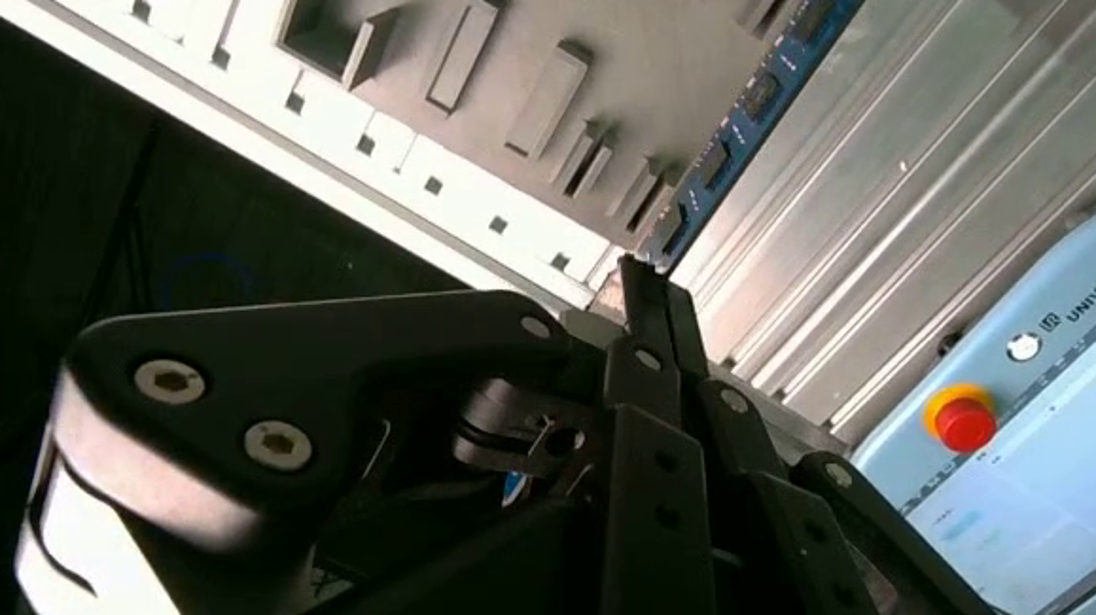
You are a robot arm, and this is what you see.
The red push button has a width of 3.1 cm.
The depth of the red push button is 39.7 cm.
